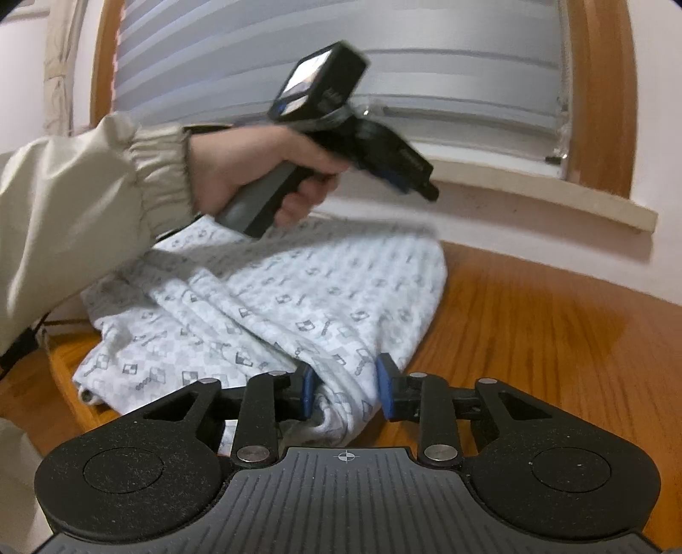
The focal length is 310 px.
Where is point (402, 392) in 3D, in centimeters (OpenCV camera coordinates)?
(1.7, 3.4, 9.4)

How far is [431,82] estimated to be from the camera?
0.38 meters

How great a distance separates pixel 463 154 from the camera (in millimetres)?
425

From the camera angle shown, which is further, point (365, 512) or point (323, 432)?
point (323, 432)

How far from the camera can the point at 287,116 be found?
0.23 metres

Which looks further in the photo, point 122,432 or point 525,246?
point 525,246

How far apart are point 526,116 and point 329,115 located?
0.30 metres

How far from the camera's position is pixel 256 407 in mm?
73

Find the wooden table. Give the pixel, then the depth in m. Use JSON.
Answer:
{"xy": [533, 341], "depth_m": 0.203}

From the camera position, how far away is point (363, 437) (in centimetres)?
12.8

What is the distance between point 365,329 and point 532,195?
268 millimetres

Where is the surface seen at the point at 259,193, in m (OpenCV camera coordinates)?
(-0.071, -0.072, 0.237)

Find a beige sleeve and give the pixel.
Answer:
[64,221]

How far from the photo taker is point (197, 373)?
0.426ft

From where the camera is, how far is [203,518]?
0.118 feet

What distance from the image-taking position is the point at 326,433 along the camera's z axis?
0.11 metres

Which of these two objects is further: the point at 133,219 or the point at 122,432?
the point at 133,219

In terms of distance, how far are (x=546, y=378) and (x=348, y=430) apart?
13.7cm

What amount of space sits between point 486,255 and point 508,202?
0.246 feet
